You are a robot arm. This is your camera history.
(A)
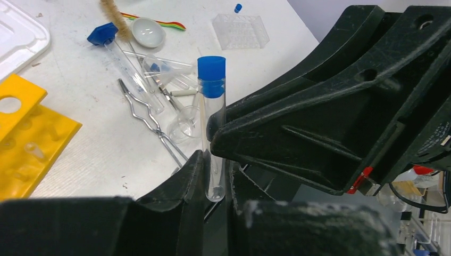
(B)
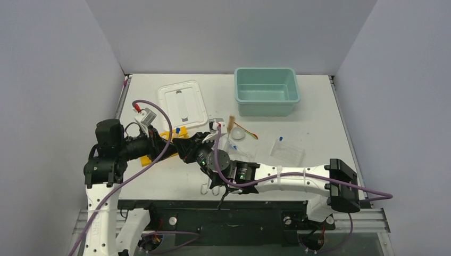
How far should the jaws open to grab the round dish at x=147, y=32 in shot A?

~7 centimeters

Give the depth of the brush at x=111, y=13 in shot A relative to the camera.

~43 centimeters

